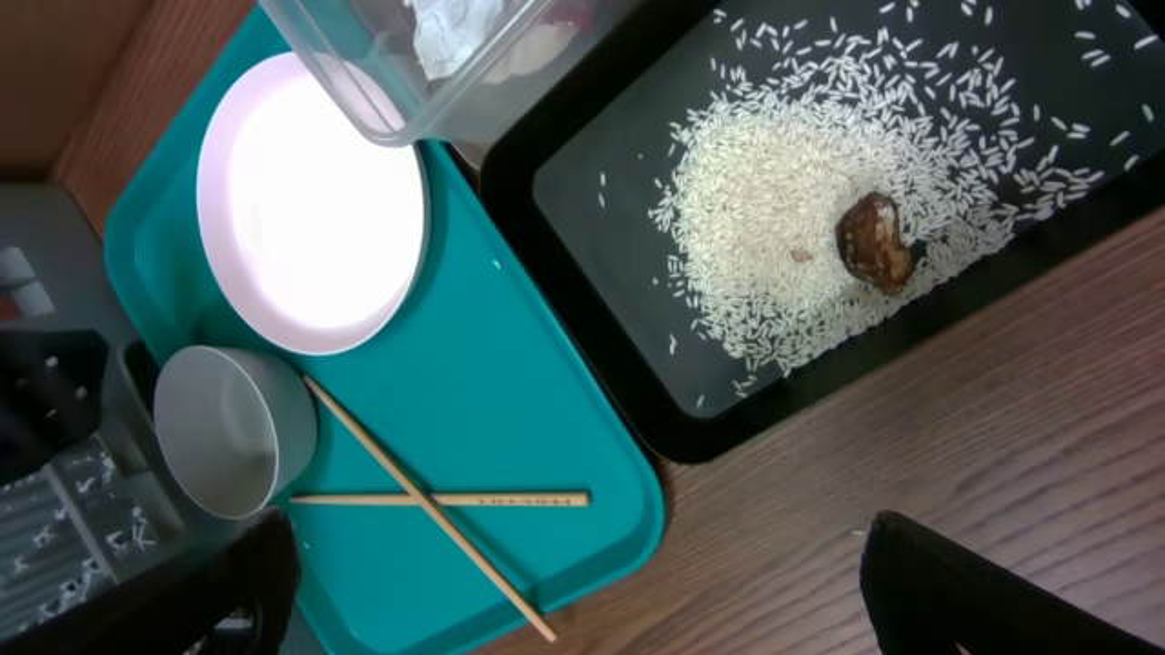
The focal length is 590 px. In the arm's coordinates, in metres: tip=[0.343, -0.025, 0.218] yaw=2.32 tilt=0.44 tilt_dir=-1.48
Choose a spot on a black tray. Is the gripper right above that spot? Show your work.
Black tray: pixel (688, 437)
Where the gripper would land: (732, 326)
Offset right in the image ~ -0.019 m
Offset up in the image ~ -0.059 m
Image right, in the arm's axes = (cos(yaw), sin(yaw)) = (cos(2.32), sin(2.32)) = (-0.681, 0.732)
Image up, in the arm's axes = (-sin(yaw), cos(yaw)) = (-0.732, -0.681)
Move = offset right * image right + offset up * image up = -0.019 * (-0.681, 0.732) + (-0.059) * (-0.732, -0.681) = (0.056, 0.026) m
Target = tip + move = (0.343, -0.025) + (0.056, 0.026) = (0.399, 0.001) m
Distance to move = sqrt(0.056**2 + 0.026**2) = 0.062 m
Lined up (within 0.02 m)? 0.062 >= 0.02, so no
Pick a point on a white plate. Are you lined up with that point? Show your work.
White plate: pixel (314, 202)
Where the gripper would land: (732, 326)
Offset right in the image ~ -0.269 m
Offset up in the image ~ 0.066 m
Image right, in the arm's axes = (cos(yaw), sin(yaw)) = (cos(2.32), sin(2.32)) = (-0.681, 0.732)
Image up, in the arm's axes = (-sin(yaw), cos(yaw)) = (-0.732, -0.681)
Move = offset right * image right + offset up * image up = -0.269 * (-0.681, 0.732) + 0.066 * (-0.732, -0.681) = (0.135, -0.242) m
Target = tip + move = (0.343, -0.025) + (0.135, -0.242) = (0.478, -0.267) m
Distance to move = sqrt(0.135**2 + (-0.242)**2) = 0.277 m
Lined up (within 0.02 m)? 0.277 >= 0.02, so no
